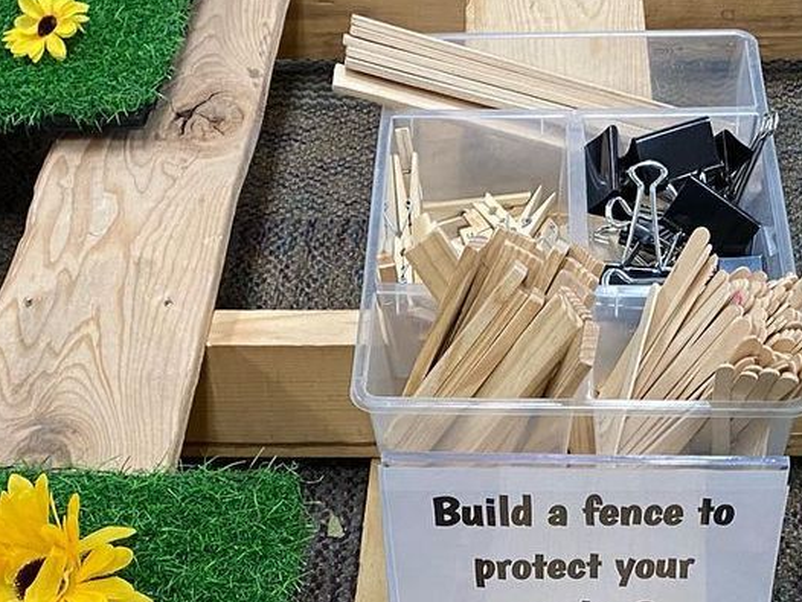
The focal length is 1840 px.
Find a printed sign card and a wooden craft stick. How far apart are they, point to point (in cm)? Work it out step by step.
Printed sign card: pixel (583, 555), depth: about 99.1 cm
Wooden craft stick: pixel (490, 61), depth: about 134.1 cm
Offset across the image: about 31.5 cm
Depth offset = 134.1 - 99.1 = 35.0 cm
Distance = sqrt(offset across the image^2 + depth offset^2) = sqrt(31.5^2 + 35.0^2) = 47.1 cm
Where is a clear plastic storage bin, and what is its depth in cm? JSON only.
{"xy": [580, 424], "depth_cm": 97.4}
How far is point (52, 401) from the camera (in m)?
1.212
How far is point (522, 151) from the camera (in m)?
1.248
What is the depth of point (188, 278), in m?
1.307
